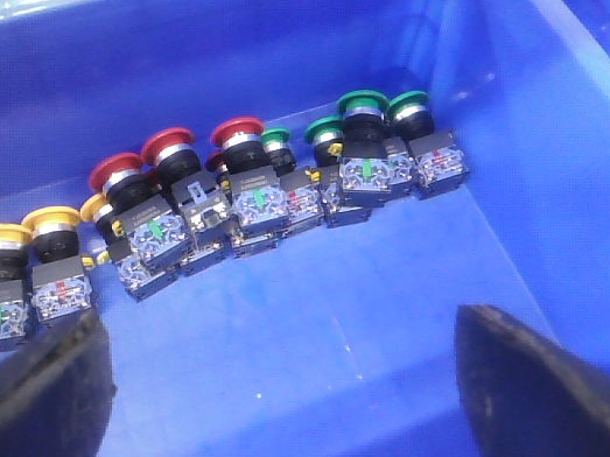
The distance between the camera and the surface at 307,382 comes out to 381 millimetres.
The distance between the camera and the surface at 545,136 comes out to 340 millimetres.
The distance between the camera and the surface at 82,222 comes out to 398 millimetres.
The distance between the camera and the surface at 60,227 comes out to 376 millimetres.
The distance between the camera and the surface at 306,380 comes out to 381 millimetres.
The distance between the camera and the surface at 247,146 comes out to 381 millimetres.
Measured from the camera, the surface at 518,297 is 415 millimetres away.
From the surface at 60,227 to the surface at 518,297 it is 320 millimetres.
